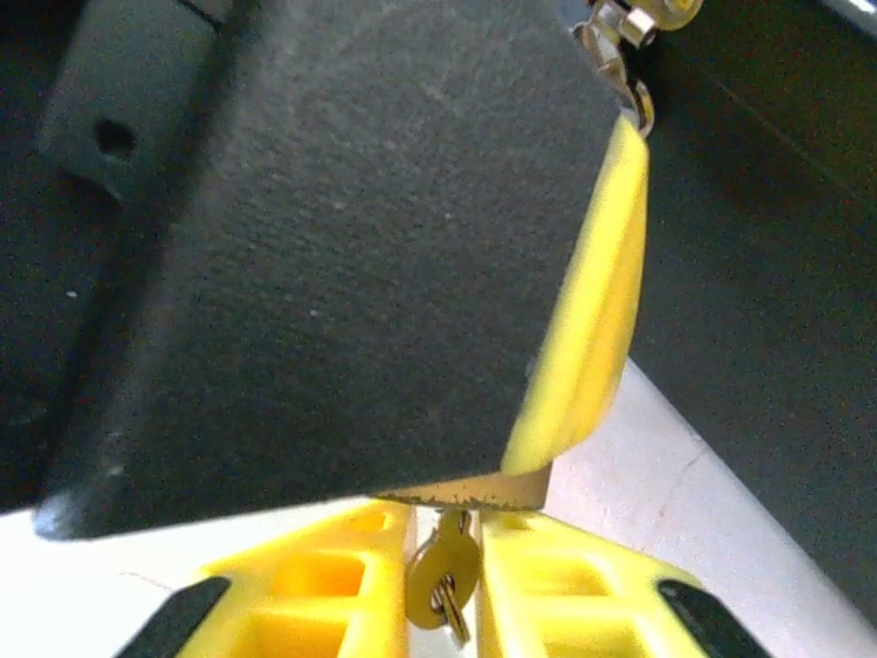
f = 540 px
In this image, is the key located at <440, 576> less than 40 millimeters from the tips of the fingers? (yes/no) yes
